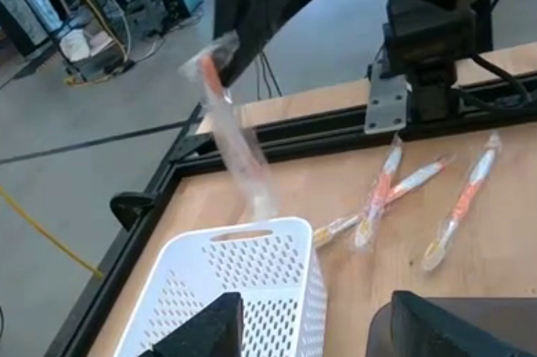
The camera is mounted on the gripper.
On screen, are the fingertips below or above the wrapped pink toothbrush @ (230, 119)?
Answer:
below
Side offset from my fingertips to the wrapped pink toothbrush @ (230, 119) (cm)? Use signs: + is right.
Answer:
-3.1
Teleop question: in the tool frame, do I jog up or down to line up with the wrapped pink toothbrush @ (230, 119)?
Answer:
up
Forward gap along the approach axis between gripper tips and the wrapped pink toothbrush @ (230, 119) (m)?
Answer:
0.128
